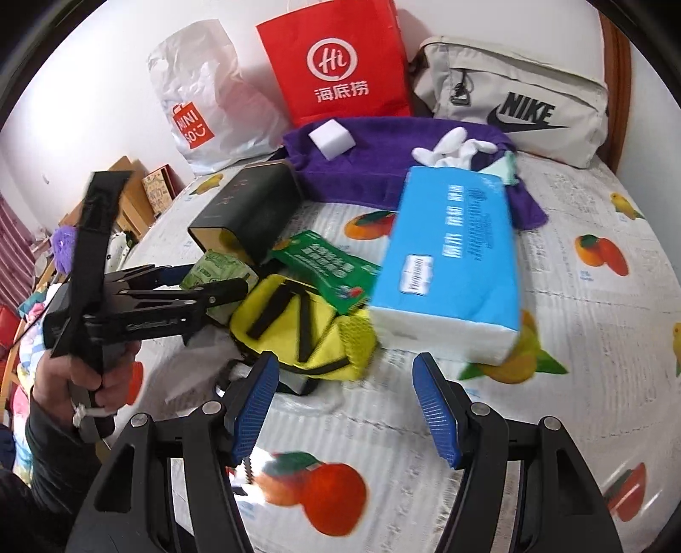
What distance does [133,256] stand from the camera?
37.5 cm

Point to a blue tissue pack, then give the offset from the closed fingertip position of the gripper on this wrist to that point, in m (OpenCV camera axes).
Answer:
[450,264], offset (0.060, -0.051, 0.014)

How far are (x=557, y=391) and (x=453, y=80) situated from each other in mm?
436

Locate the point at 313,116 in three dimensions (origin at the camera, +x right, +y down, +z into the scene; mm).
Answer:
(-63, -332, 421)

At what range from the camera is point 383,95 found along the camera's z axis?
35.8cm

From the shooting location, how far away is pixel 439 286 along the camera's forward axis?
0.453ft

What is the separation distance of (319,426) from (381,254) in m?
0.158

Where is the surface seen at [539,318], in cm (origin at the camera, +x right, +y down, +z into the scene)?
(15.4, 2.3, 16.6)

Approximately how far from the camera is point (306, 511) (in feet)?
0.406

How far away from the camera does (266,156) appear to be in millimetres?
462

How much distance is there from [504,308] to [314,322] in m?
0.128

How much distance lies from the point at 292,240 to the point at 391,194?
0.376 ft

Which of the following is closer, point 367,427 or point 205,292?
point 367,427

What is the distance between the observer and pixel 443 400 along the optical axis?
8.0 centimetres

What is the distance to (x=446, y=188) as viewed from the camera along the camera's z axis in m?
0.185

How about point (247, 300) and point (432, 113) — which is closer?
point (247, 300)

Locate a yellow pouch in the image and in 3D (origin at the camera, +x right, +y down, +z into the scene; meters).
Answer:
(297, 327), at (-0.035, 0.028, 0.188)

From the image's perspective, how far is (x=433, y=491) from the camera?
11.8 centimetres
